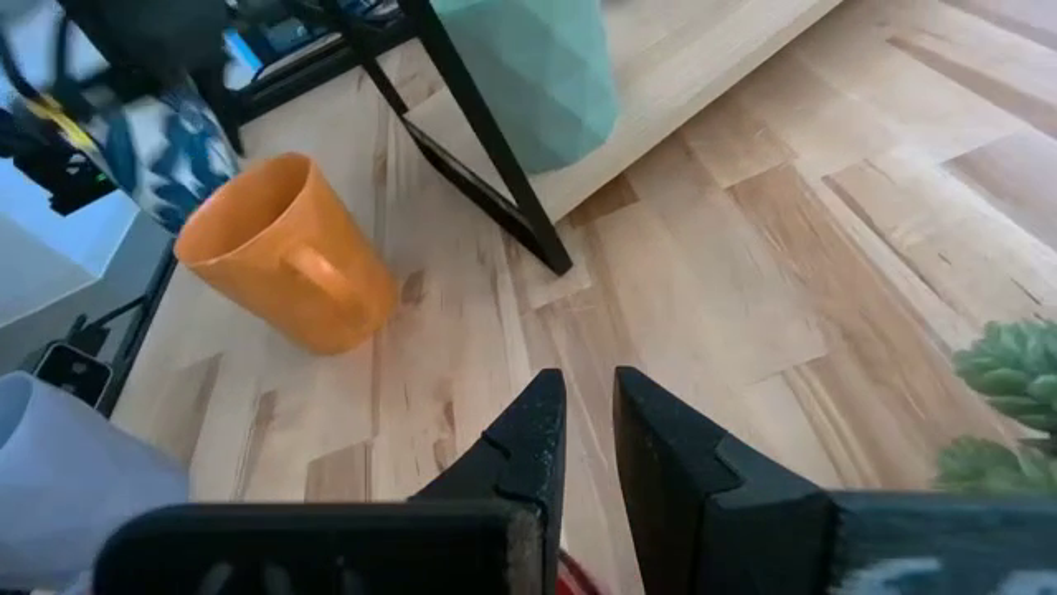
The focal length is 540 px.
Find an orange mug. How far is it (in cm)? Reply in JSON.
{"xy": [273, 245], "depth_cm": 26.3}
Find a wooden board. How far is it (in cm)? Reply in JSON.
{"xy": [687, 47], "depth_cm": 32.5}
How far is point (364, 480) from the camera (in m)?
0.27
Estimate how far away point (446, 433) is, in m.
0.27
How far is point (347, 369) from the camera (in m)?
0.32
